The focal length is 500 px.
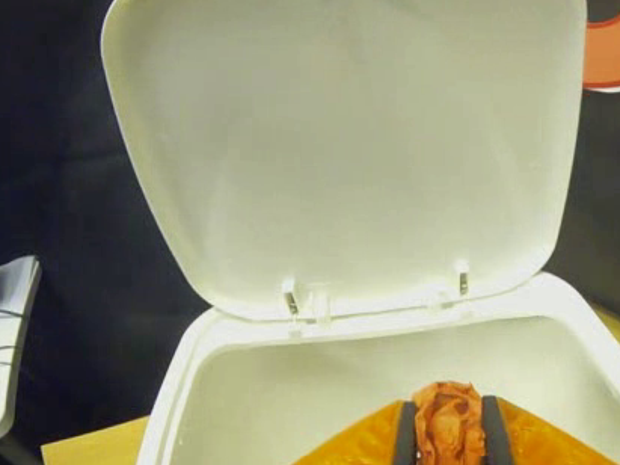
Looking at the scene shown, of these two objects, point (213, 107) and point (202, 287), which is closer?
point (213, 107)

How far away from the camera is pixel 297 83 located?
18.9cm

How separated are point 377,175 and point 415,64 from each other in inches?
2.35

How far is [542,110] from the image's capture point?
188 millimetres

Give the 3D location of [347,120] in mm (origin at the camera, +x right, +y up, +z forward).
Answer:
(15, 53, 198)

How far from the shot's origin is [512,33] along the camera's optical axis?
168mm

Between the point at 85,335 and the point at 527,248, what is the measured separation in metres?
1.084

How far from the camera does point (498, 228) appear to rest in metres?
0.229

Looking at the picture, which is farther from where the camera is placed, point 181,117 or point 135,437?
point 135,437

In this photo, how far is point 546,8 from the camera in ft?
0.520

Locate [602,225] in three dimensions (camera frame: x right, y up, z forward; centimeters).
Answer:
(31.0, 0.4, 44.9)

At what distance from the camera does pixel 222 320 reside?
0.269 meters

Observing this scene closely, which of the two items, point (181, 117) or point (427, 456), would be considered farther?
point (181, 117)

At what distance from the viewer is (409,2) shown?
0.539 ft

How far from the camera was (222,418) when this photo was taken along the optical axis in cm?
25.6

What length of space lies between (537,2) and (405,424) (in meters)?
0.183

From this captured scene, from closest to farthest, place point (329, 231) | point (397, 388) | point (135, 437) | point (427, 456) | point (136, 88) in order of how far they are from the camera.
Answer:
point (427, 456)
point (136, 88)
point (329, 231)
point (397, 388)
point (135, 437)

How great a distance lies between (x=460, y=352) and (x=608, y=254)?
1.034ft

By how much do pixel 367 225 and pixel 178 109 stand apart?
0.107 metres

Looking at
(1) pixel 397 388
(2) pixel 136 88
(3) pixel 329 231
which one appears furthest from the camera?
(1) pixel 397 388

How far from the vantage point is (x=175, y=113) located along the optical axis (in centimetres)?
19.8

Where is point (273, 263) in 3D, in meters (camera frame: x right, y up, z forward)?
(-0.019, -0.018, 0.246)

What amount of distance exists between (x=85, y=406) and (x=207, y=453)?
3.605 feet
